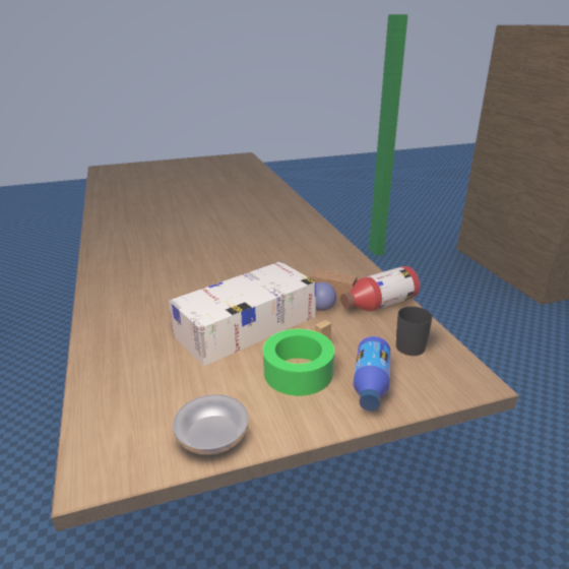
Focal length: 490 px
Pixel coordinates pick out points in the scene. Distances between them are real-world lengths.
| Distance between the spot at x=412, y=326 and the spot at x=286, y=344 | 8.3 in |
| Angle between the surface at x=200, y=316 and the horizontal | 0 degrees |
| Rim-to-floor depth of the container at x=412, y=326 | 2.5 in |
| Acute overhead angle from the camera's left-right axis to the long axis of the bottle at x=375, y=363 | 78 degrees |
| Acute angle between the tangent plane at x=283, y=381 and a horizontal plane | 90 degrees |
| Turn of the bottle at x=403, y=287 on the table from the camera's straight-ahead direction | 62 degrees |
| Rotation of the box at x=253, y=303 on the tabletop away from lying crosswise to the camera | 38 degrees |
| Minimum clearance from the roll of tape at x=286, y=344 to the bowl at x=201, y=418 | 3.1 in |
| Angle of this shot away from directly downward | 61 degrees |
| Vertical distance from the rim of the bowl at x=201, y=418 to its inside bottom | 1.0 in |
